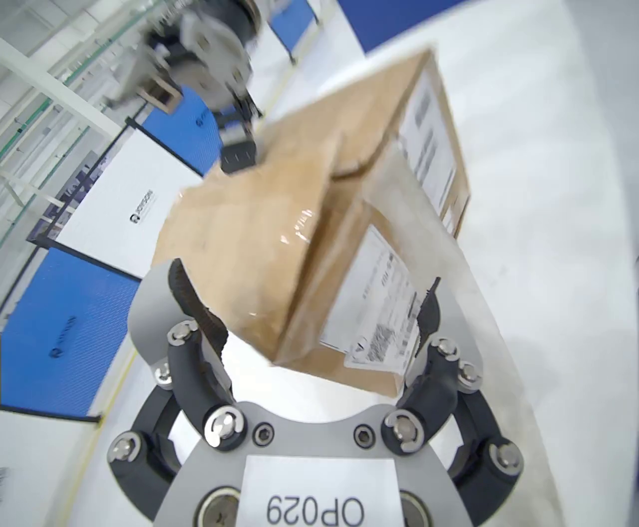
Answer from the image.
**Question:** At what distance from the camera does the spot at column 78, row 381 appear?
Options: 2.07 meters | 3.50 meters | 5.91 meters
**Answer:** 2.07 meters

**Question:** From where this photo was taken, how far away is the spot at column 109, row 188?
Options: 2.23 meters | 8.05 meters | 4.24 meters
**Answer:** 2.23 meters

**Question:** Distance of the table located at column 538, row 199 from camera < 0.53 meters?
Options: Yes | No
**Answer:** Yes

